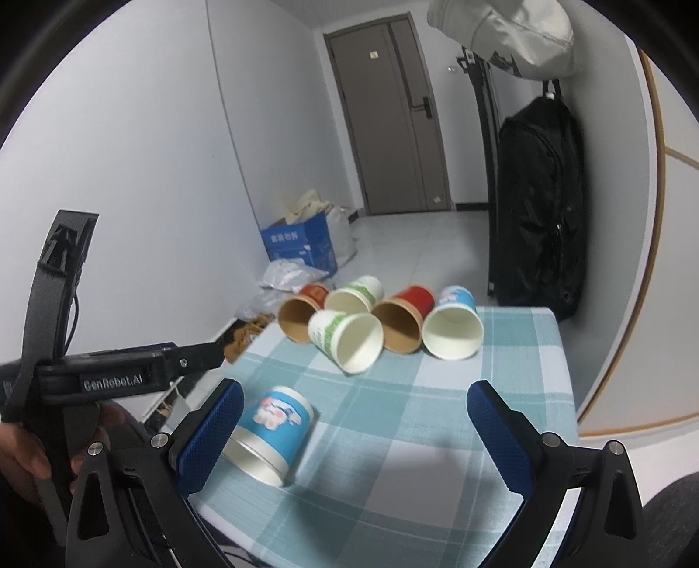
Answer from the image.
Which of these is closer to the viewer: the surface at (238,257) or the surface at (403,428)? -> The surface at (403,428).
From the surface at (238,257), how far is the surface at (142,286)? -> Approx. 0.53 metres.
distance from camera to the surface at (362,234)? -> Approx. 2.11 metres.
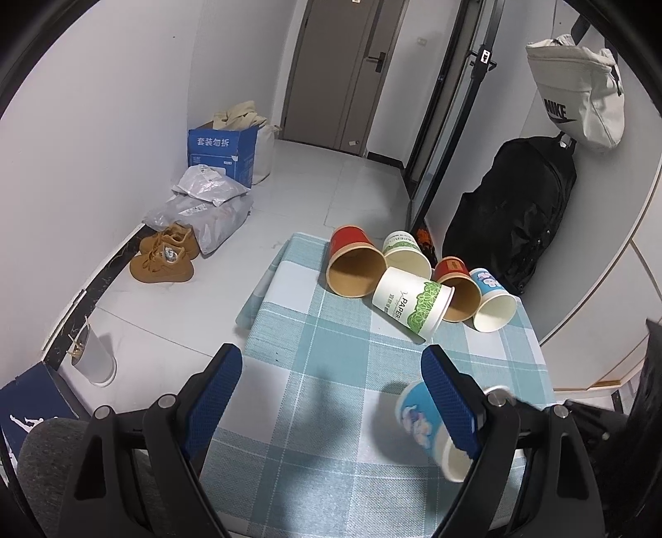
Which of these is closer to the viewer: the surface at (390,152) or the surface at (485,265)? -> The surface at (485,265).
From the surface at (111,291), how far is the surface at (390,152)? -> Approx. 2.39 metres.
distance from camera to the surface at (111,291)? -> Approx. 0.65 metres.
